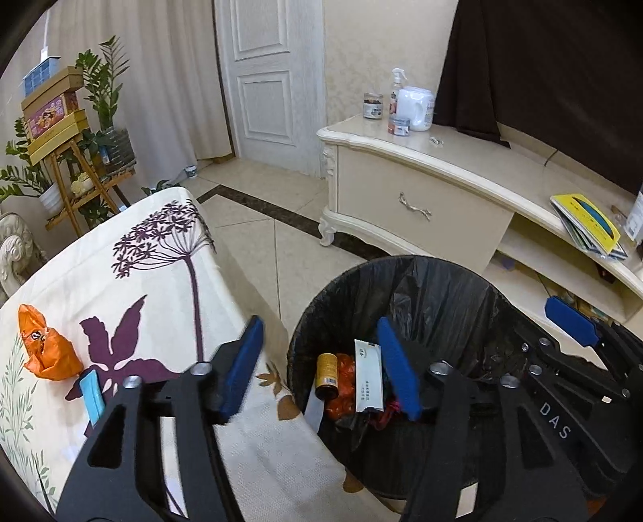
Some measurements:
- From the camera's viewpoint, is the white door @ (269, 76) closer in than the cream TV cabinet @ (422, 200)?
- No
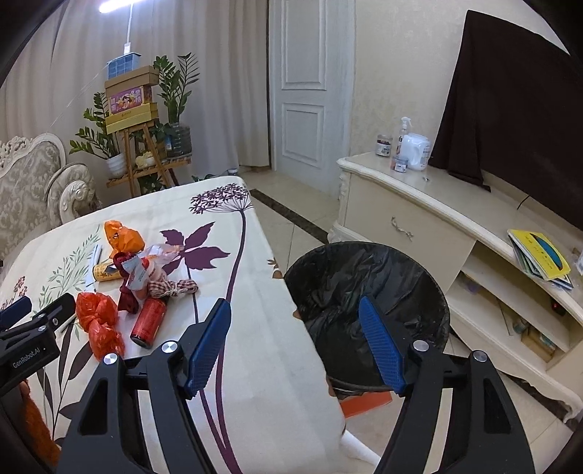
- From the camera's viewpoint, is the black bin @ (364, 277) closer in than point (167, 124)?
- Yes
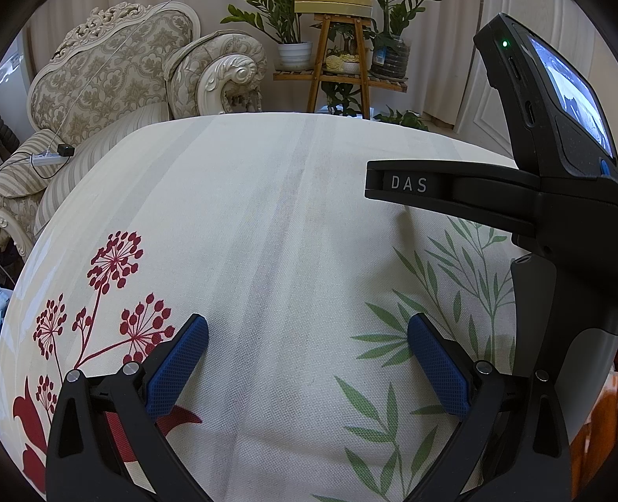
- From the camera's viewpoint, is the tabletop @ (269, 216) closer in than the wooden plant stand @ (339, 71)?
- Yes
